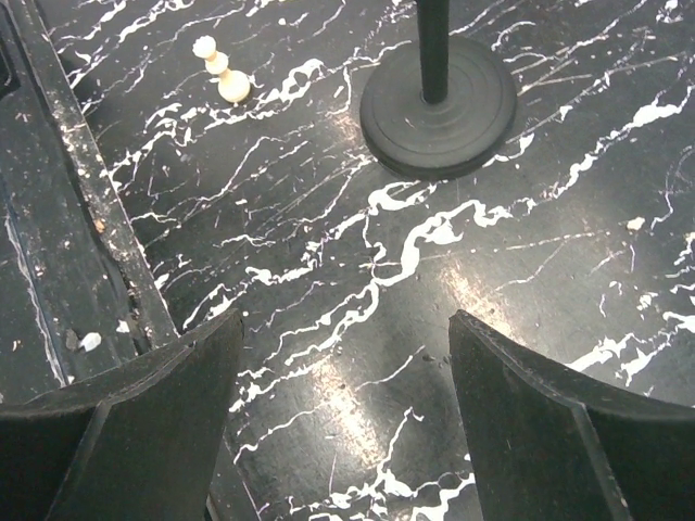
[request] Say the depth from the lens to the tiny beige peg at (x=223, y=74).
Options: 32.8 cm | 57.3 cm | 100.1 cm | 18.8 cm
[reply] 32.8 cm
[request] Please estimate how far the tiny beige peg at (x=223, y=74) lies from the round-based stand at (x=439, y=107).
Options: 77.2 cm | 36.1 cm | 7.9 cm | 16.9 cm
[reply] 16.9 cm
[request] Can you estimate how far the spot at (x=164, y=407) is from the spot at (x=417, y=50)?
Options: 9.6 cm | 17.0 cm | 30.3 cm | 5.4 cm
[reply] 30.3 cm
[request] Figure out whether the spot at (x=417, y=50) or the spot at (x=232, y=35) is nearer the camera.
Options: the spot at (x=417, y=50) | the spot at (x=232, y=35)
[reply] the spot at (x=417, y=50)
